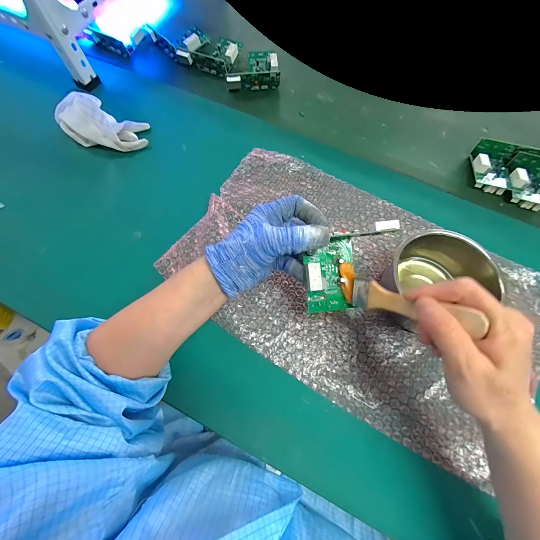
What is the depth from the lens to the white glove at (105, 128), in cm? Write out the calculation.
Opposite edges: (58, 103), (145, 148)
Real size across the line of sight ≈ 16.1 cm
Size in the image = √((145 - 58)² + (148 - 103)²) = 98 px
Focal length ≈ 260 px
Distance from the camera = focal length × real size / size in the image = 260 × 16.1 / 98 = 42.7 cm
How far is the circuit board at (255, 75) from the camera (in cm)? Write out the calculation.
Opposite edges: (226, 74), (280, 74)
Real size across the line of sight ≈ 10.6 cm
Size in the image = 280 - 226 = 54 px
Distance from the camera = focal length × real size / size in the image = 260 × 10.6 / 54 = 51.0 cm
